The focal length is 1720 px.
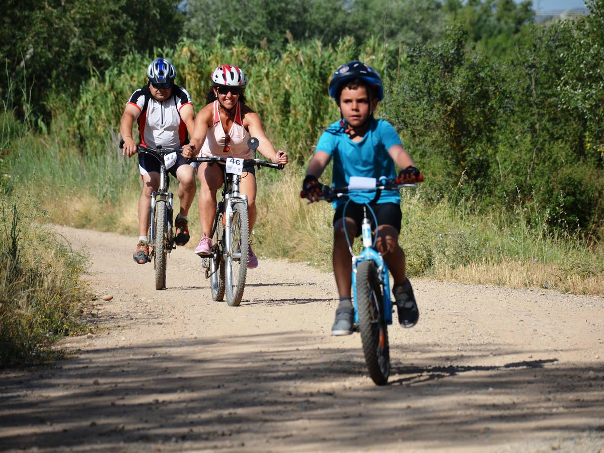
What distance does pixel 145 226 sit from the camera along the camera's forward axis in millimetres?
17322

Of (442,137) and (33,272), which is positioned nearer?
(33,272)

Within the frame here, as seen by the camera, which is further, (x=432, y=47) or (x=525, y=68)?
(x=525, y=68)

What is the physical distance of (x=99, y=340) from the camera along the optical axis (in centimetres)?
1225

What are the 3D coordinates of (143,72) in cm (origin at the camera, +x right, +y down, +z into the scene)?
(-372, -362, 4027)

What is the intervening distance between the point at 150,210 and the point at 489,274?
3751mm

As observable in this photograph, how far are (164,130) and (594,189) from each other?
16.9m

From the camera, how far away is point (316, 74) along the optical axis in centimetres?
3434

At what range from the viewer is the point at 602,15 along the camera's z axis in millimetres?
28910

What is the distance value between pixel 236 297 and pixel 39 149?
79.8 feet

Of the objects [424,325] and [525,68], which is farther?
[525,68]

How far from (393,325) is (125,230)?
658 inches

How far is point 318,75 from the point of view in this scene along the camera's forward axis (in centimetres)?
3437

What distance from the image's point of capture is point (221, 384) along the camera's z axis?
30.7ft

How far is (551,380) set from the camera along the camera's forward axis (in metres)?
9.60

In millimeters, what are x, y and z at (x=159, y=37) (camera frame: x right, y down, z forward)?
(-4901, -6491, 58966)

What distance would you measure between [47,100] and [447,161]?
23658 millimetres

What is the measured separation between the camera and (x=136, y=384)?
9474 mm

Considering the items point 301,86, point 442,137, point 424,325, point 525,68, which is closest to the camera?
point 424,325

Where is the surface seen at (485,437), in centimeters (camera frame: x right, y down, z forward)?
(80, 92, 749)

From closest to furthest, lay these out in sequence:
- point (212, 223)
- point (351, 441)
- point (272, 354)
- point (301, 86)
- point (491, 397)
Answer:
point (351, 441) < point (491, 397) < point (272, 354) < point (212, 223) < point (301, 86)

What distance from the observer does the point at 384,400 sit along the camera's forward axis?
8654 millimetres

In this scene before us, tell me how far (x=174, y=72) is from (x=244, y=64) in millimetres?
21681
